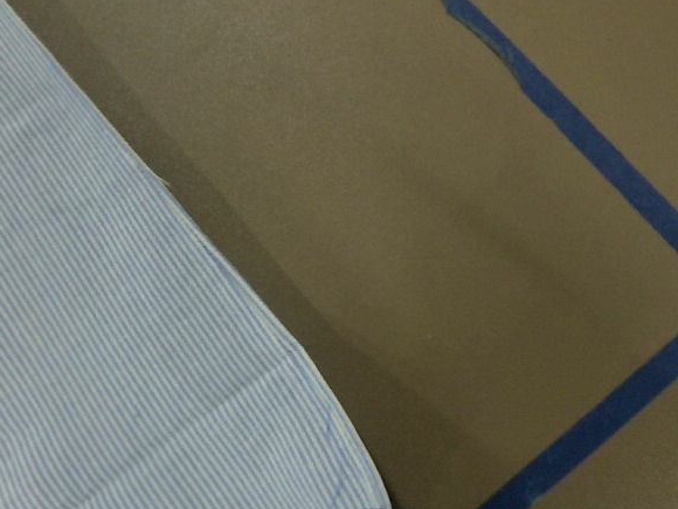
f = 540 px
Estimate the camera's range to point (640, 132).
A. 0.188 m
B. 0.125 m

A

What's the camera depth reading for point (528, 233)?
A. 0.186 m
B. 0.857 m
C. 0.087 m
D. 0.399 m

A

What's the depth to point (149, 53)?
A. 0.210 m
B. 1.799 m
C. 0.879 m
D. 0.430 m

A

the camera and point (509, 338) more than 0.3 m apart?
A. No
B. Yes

A

